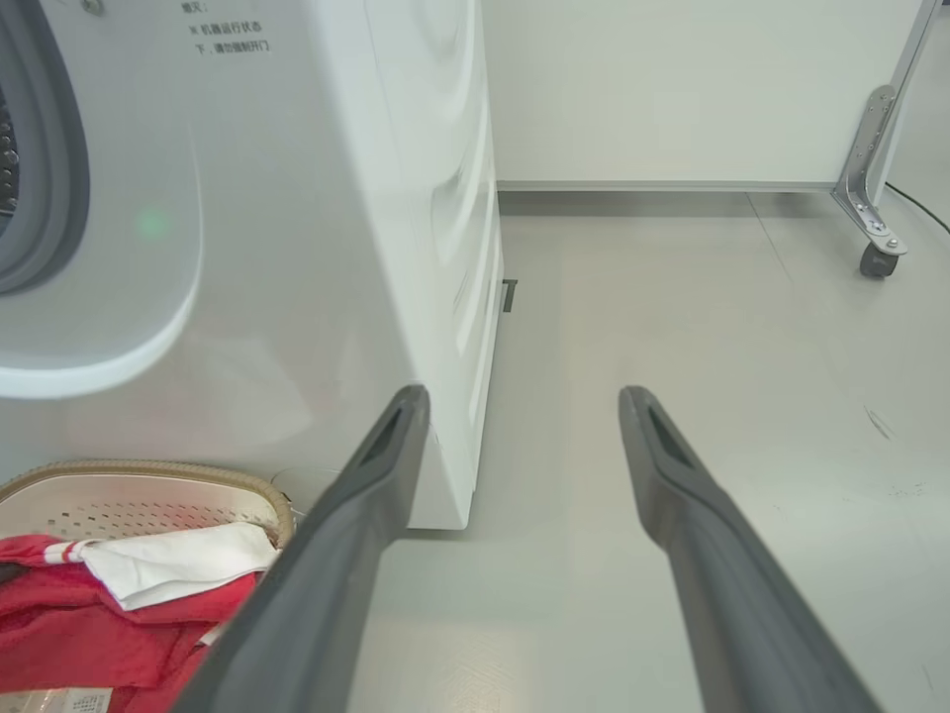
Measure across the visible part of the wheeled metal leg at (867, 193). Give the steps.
Real size ≈ 25.7 cm
Endpoints: (862, 115), (873, 276)
Size in pixels = √((873 − 862)² + (276 − 115)²) = 161 px
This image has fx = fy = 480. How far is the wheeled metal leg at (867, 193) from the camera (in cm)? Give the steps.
Depth = focal length × real size ÷ size in pixels = 480 × 25.7 ÷ 161 = 76.6 cm
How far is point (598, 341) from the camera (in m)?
0.702
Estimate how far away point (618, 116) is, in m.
0.777
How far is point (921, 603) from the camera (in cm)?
41.8
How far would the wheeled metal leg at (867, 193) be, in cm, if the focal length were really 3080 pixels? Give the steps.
Depth = focal length × real size ÷ size in pixels = 3080 × 25.7 ÷ 161 = 491.7 cm
